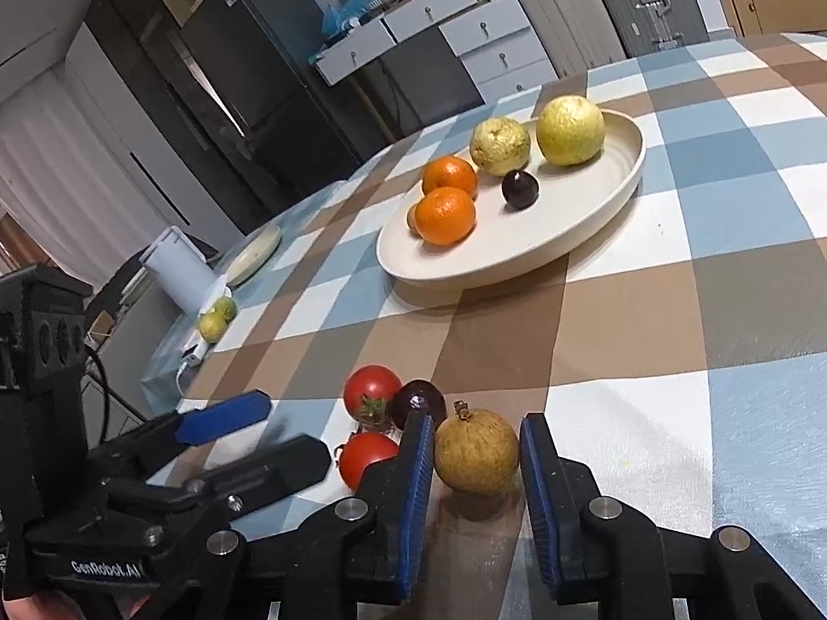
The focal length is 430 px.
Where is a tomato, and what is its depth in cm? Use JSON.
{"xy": [363, 450], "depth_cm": 16.7}
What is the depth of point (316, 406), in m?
0.249
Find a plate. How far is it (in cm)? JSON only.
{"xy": [265, 241], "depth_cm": 94.0}
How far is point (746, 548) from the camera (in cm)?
6.2
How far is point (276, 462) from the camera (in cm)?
12.7
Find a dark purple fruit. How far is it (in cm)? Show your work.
Location: (417, 396)
Edge pixels: (387, 407), (445, 401)
Size in pixels = √((445 - 387)² + (407 - 401)²) = 58 px
Actual size ≈ 2.6 cm
Distance = focal length × actual size / size in pixels = 430 × 2.6 / 58 = 19.3 cm
